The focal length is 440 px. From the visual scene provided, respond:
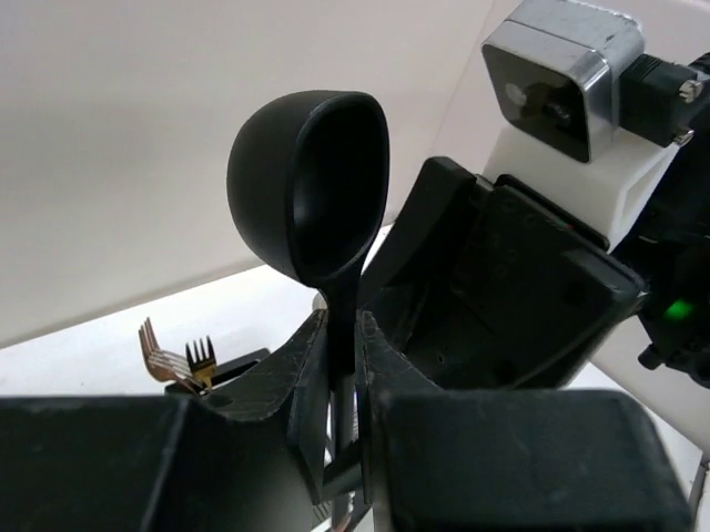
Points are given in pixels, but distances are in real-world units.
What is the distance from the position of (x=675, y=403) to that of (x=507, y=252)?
0.79 m

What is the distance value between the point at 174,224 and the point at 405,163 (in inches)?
19.08

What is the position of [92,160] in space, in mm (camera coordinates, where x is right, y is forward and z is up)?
(-275, 444, 116)

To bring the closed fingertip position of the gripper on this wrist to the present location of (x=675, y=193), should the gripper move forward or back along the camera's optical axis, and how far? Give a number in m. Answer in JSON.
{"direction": "forward", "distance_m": 0.019}

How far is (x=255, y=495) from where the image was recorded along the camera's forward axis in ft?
0.17

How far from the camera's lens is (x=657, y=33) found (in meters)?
0.57

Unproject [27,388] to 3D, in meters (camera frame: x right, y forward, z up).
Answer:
(-0.372, 0.482, -0.131)

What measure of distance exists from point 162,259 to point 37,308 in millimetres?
154

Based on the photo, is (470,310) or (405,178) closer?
(470,310)

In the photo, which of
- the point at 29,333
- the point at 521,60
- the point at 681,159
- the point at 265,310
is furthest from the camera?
the point at 265,310

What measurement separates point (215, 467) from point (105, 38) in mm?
463

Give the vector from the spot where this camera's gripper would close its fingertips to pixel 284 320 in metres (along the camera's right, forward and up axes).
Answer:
(-0.108, 0.521, -0.059)

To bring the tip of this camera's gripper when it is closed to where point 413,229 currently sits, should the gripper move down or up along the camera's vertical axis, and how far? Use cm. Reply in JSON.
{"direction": "up", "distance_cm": 3.3}

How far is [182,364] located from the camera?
0.38m

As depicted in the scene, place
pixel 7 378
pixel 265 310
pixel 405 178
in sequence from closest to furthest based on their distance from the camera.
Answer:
pixel 7 378, pixel 265 310, pixel 405 178

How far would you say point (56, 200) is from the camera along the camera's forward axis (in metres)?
0.45

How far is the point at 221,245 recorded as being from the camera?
664 millimetres

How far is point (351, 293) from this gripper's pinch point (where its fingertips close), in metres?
0.03

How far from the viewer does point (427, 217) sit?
0.17 meters

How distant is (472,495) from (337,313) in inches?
3.67

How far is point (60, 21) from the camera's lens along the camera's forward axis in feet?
1.16

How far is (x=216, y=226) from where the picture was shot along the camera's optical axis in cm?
63.1

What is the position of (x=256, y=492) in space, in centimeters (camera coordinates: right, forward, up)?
(-1.2, 5.2, -2.7)

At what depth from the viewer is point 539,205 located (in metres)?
0.15

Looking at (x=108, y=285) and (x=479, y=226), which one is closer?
(x=479, y=226)

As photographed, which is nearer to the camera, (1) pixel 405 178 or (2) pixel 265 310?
(2) pixel 265 310

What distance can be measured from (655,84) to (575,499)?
129 millimetres
